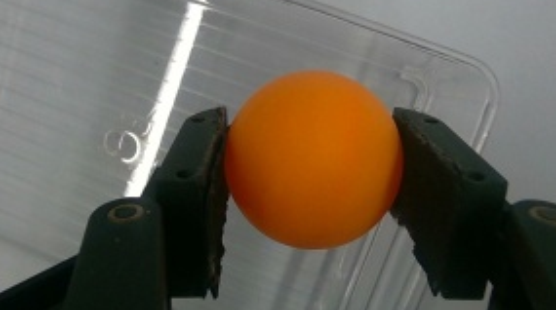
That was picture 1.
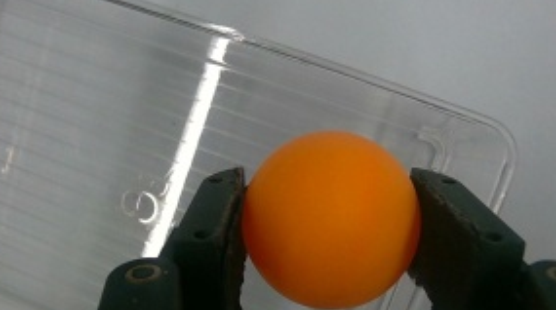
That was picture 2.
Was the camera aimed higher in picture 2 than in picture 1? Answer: Yes
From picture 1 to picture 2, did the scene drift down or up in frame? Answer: Down
